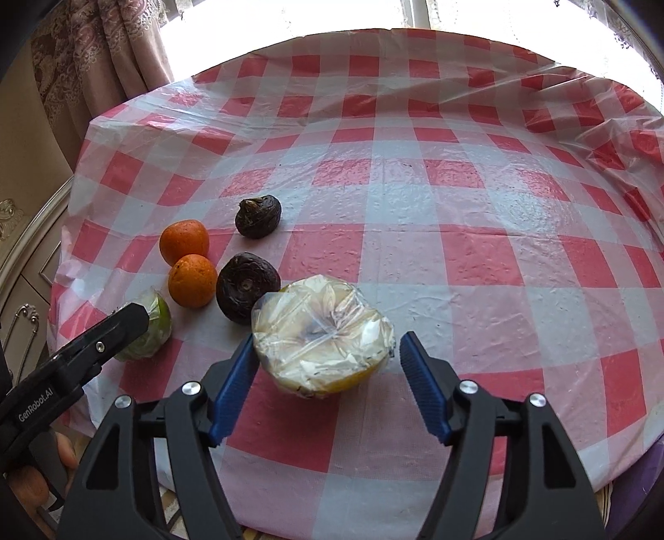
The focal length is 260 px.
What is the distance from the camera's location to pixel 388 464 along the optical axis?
91 millimetres

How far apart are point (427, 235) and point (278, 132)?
321 millimetres

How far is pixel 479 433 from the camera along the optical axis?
5.2cm

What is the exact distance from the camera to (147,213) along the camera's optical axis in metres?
0.275

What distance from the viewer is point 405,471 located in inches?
3.44

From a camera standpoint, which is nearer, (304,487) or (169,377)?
(304,487)

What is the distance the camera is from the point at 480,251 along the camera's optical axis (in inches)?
6.14

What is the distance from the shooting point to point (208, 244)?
190 millimetres

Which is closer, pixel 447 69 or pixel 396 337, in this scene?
pixel 396 337

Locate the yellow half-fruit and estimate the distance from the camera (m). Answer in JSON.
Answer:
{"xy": [322, 337], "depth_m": 0.105}

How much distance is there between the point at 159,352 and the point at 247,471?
0.353 feet

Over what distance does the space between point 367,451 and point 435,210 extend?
0.571 ft

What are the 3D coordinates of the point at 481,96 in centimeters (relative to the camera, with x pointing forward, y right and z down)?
(31.2, 26.5, -31.4)

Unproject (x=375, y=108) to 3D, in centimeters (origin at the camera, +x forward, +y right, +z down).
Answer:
(36.2, 7.5, -27.9)

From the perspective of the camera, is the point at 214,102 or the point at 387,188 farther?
the point at 214,102

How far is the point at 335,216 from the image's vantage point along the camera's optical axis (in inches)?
7.99

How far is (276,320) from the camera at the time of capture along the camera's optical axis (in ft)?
0.366

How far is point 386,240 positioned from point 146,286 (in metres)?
0.218
